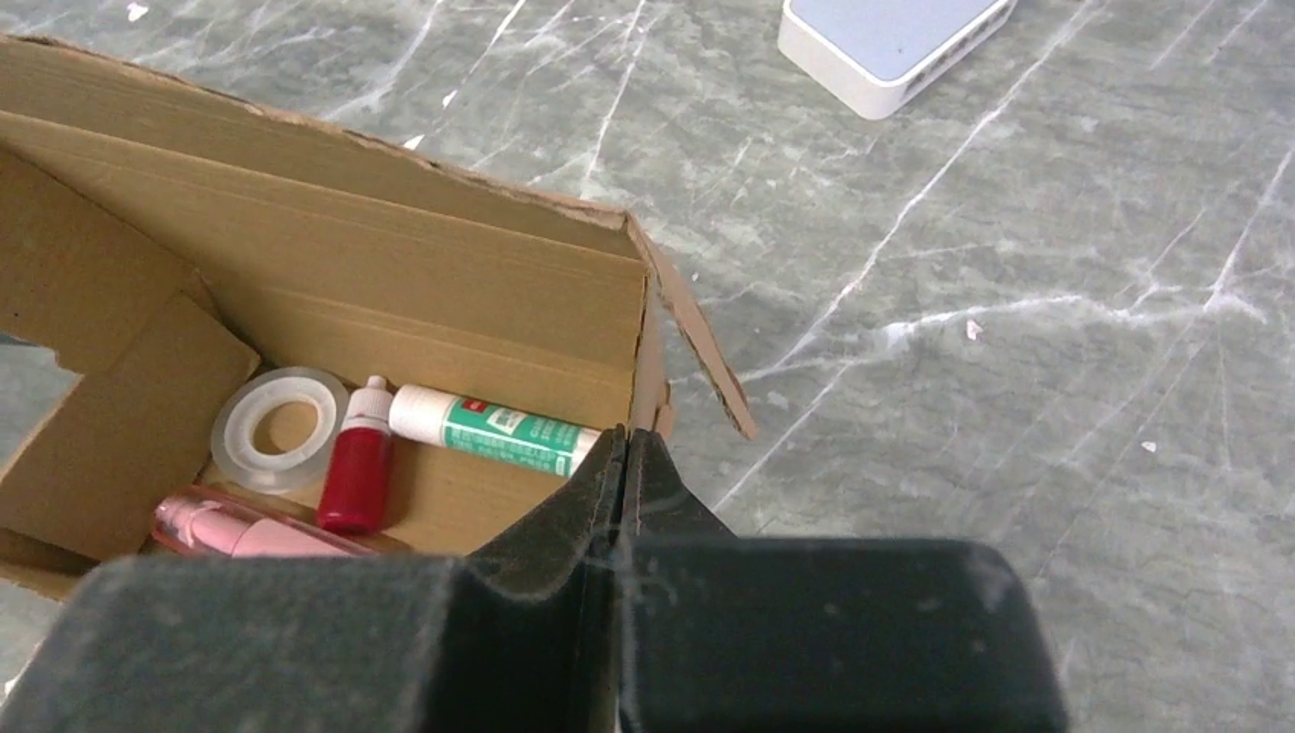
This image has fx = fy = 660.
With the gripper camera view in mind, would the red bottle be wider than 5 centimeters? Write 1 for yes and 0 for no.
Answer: 0
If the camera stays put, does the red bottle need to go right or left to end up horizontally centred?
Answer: Right
